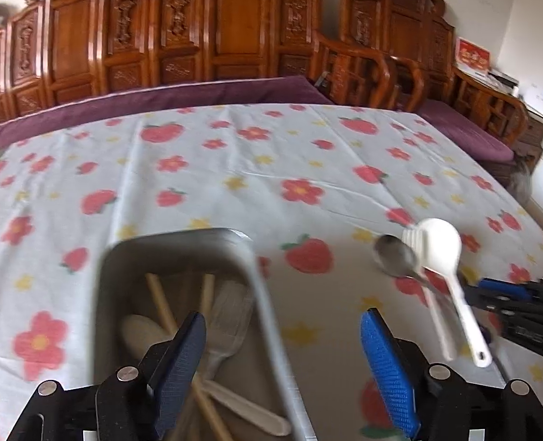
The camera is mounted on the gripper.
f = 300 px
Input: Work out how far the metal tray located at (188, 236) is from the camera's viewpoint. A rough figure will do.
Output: Depth: 23 cm.
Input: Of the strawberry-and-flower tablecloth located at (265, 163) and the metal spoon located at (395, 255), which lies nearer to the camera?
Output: The metal spoon, I think.
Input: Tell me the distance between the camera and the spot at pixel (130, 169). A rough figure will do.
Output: About 38 cm.
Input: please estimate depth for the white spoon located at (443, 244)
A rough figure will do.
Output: Looks like 29 cm.
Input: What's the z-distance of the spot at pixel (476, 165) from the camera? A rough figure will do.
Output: It's about 52 cm away.
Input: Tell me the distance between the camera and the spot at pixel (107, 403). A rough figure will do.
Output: It's 6 cm away.
